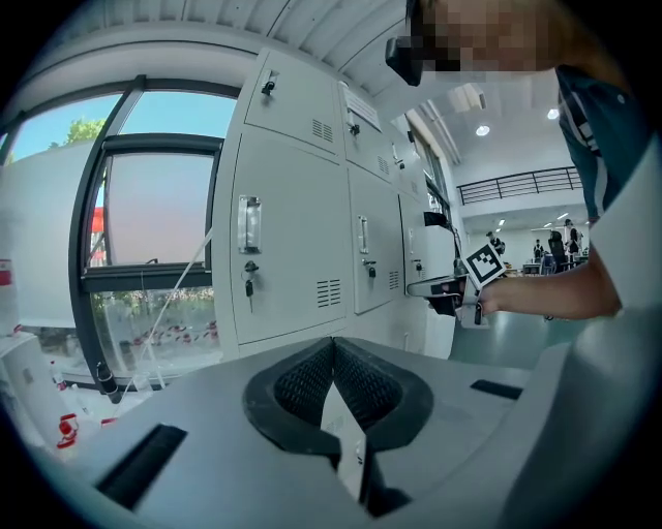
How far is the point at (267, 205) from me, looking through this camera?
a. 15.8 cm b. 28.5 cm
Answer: b. 28.5 cm
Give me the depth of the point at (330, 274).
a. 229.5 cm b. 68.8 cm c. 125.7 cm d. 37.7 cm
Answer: d. 37.7 cm
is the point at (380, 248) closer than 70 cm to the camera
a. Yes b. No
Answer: a. Yes
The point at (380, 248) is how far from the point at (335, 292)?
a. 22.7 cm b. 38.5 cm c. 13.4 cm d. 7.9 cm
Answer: a. 22.7 cm
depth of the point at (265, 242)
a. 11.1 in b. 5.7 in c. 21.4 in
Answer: a. 11.1 in
